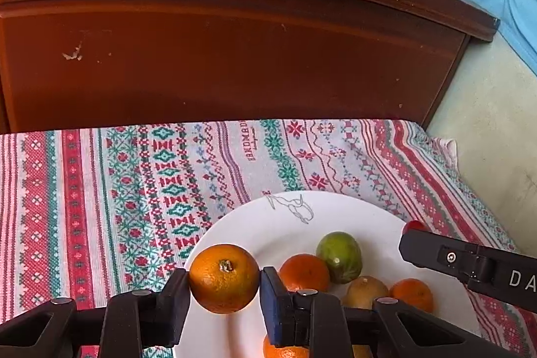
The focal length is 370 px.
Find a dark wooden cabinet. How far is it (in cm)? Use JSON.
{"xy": [217, 44], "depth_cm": 26.2}
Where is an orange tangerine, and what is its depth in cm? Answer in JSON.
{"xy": [224, 271], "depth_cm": 13.4}
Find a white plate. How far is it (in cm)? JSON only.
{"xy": [276, 212], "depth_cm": 24.4}
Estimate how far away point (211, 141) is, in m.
0.289
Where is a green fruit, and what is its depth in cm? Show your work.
Position in the image: (339, 257)
Edge pixels: (328, 233), (354, 279)
Span in pixels = sqrt((354 - 328)**2 + (279 - 233)**2) = 53 px
True span ~ 3.2 cm
Depth = focal length * true span / span in pixels = 370 * 3.2 / 53 = 22.3 cm
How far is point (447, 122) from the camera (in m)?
0.374
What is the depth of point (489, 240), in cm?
27.2
